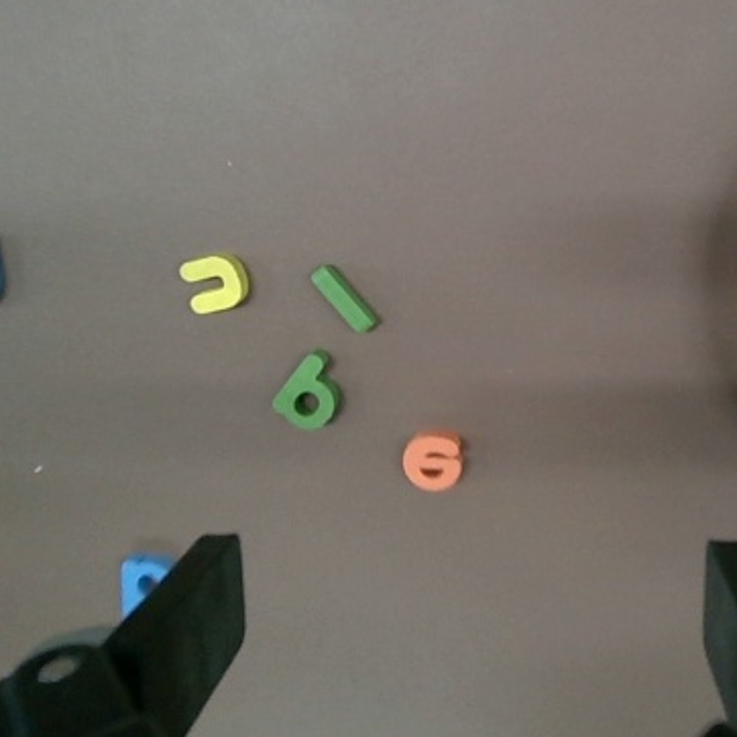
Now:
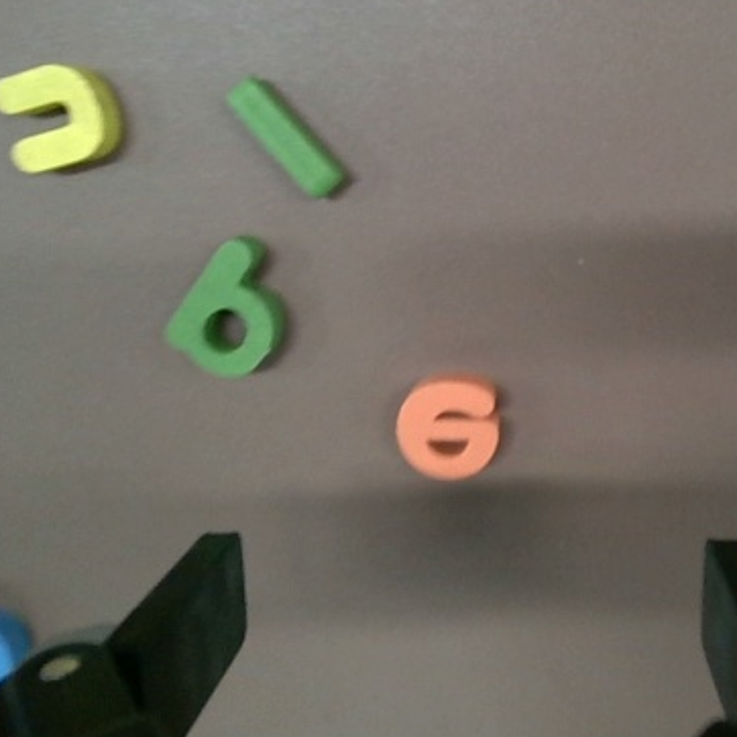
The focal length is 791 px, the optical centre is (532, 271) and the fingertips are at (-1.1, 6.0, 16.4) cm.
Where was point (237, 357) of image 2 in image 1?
[313, 418]
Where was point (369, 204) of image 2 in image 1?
[391, 335]
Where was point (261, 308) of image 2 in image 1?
[328, 391]
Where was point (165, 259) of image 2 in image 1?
[274, 363]
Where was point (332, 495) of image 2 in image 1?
[364, 498]
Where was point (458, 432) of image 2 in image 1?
[438, 464]
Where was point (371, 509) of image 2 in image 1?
[387, 507]
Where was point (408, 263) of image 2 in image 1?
[412, 368]
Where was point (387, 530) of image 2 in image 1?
[396, 520]
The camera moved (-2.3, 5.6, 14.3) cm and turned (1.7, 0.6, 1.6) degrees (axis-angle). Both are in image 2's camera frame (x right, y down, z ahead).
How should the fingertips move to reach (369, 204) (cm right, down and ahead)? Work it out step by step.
Match in image 1: (391, 335)
Lens distortion: small
Corrected for the turn = (391, 335) rotated by (-1.7, -0.6, -1.6) degrees = (384, 363)
Shift in y = 363 - 204 = 159 px
Pixels from centre = 363 - 271 = 92 px
Depth = (focal length * move down - pixels from centre * move ahead) / shift = (791 * 5.6 - 92 * 14.3) / 159 = (4429.6 - 1315.6) / 159 = 3114 / 159 = 19.6 cm
Right of the camera = (x - centre x) * depth / focal length = (369 - 532) * 19.6 / 791 = -4.0 cm
Down from the camera = (y - centre y) * depth / focal length = (204 - 271) * 19.6 / 791 = -1.7 cm
Offset = (right, down, depth) - fingertips = (-4.0, -1.7, 19.6) - (-1.1, 6.0, 16.4) = (-2.9, -7.7, 3.2) cm
Is that point where the fingertips would close? no
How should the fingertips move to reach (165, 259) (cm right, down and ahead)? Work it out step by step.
Match in image 1: (274, 363)
Lens distortion: small
Corrected for the turn = (274, 363) rotated by (-1.7, -0.6, -1.6) degrees = (267, 395)
Shift in y = 395 - 259 = 136 px
Pixels from centre = 395 - 271 = 124 px
Depth = (focal length * move down - pixels from centre * move ahead) / shift = (791 * 5.6 - 124 * 14.3) / 136 = (4429.6 - 1773.2) / 136 = 2656.4 / 136 = 19.5 cm
Right of the camera = (x - centre x) * depth / focal length = (165 - 532) * 19.5 / 791 = -9.0 cm
Down from the camera = (y - centre y) * depth / focal length = (259 - 271) * 19.5 / 791 = -0.3 cm
Offset = (right, down, depth) - fingertips = (-9.0, -0.3, 19.5) - (-1.1, 6.0, 16.4) = (-7.9, -6.3, 3.1) cm
Is that point where the fingertips would close? no
